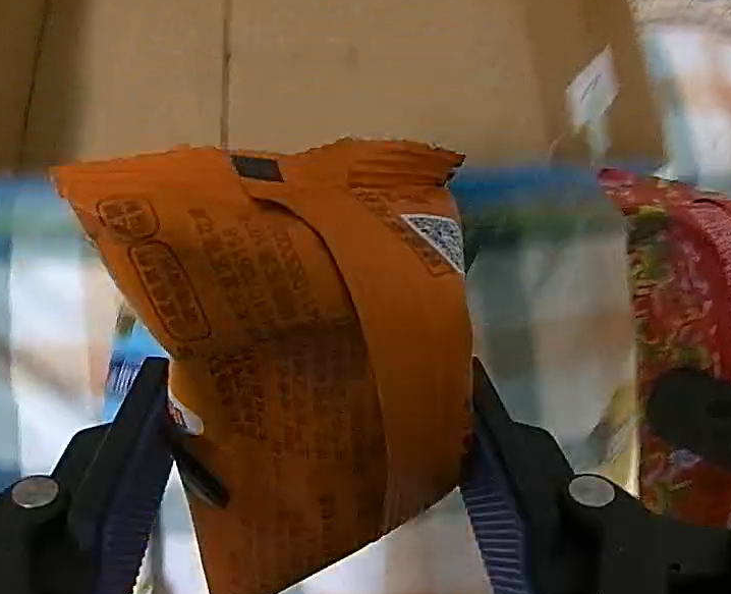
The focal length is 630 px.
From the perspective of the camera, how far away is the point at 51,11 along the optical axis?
330 mm

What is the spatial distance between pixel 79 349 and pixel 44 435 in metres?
0.051

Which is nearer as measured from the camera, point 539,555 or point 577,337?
point 539,555

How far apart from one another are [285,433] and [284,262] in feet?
0.095

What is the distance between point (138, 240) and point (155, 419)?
3.0cm

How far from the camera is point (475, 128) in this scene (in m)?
0.367

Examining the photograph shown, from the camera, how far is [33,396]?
0.965 feet

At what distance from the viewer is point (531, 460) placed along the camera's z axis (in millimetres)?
91

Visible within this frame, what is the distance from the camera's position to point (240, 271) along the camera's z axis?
94 mm

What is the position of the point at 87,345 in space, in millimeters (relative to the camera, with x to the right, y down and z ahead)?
(-146, 29, 307)

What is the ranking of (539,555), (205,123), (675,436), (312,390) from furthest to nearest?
1. (205,123)
2. (675,436)
3. (312,390)
4. (539,555)

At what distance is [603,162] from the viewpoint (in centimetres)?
31.7

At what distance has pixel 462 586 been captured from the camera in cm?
32.8

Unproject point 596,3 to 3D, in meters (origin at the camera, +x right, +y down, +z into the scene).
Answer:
(0.134, -0.159, 0.306)

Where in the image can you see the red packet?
[722,310]

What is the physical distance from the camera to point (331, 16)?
0.366 meters

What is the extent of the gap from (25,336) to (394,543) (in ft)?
0.743

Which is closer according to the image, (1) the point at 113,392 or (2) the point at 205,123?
(1) the point at 113,392

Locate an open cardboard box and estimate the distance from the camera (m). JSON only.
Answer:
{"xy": [294, 4], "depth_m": 0.363}

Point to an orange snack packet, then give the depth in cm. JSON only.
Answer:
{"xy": [294, 330], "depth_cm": 9.8}
